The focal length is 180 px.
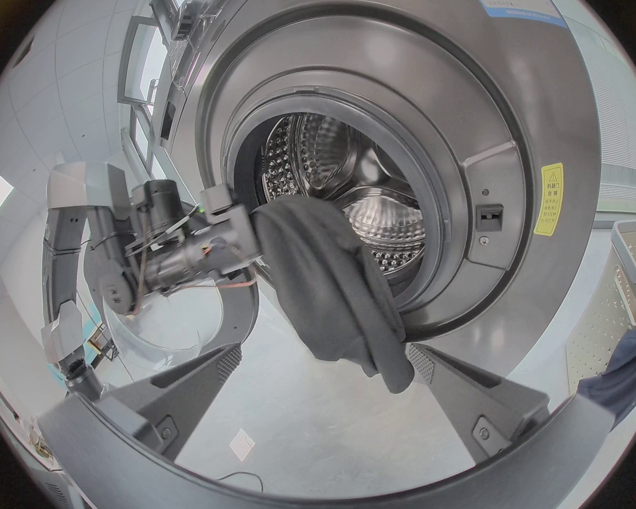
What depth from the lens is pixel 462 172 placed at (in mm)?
102

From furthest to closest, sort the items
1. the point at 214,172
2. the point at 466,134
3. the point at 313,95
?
the point at 214,172 → the point at 313,95 → the point at 466,134

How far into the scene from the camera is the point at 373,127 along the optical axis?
11.3 centimetres

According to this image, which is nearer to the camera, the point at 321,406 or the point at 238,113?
the point at 238,113

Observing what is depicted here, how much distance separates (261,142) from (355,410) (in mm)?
628

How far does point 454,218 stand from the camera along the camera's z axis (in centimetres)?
12.4

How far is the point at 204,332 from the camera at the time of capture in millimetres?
374

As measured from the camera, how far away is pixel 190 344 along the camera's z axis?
1.240ft

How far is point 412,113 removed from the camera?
9.6cm

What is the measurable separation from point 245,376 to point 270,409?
0.673ft

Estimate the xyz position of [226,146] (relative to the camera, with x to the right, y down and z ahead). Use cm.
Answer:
(-12.6, -14.7, 20.8)

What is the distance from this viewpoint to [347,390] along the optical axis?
44.3cm

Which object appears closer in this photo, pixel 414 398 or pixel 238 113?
pixel 238 113

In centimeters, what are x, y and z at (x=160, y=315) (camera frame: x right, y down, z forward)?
(-36.7, 14.3, 32.5)

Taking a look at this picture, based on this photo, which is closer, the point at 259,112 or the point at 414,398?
the point at 259,112

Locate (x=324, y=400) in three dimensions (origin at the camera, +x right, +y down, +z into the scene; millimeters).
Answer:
(17, 432, 445)

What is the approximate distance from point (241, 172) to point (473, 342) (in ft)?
1.365

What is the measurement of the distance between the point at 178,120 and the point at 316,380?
733 mm

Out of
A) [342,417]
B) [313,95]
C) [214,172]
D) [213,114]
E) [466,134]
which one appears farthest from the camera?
[342,417]

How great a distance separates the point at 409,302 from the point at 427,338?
8.3 cm

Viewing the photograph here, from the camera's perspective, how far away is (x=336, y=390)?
45.8cm

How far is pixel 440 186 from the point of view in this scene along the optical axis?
113 millimetres

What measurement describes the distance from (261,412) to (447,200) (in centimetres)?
73.0
